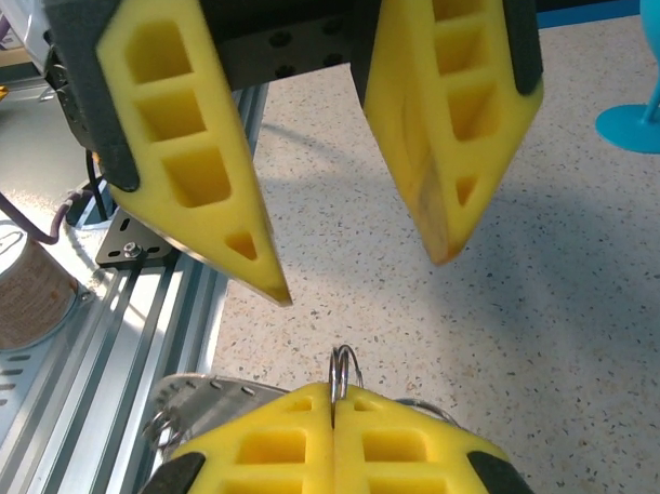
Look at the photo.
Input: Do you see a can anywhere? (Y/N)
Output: Y
